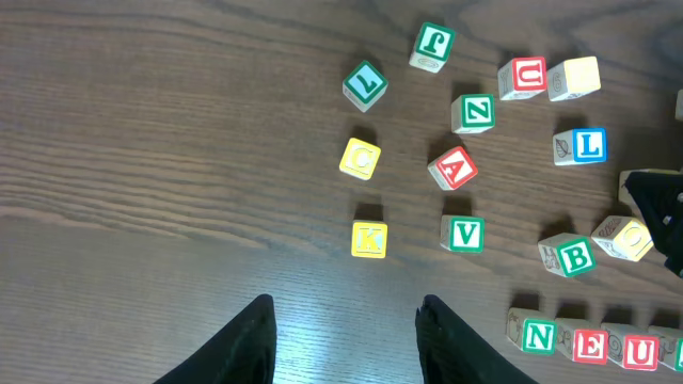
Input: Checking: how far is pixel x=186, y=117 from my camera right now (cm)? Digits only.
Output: 34.0
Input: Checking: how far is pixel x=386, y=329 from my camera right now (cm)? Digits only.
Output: 33.7
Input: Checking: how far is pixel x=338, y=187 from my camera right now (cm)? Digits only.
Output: 33.8
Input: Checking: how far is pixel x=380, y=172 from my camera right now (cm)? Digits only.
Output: 33.8
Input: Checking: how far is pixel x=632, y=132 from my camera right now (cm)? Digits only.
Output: 33.8
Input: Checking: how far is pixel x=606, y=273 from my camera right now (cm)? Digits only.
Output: 33.7
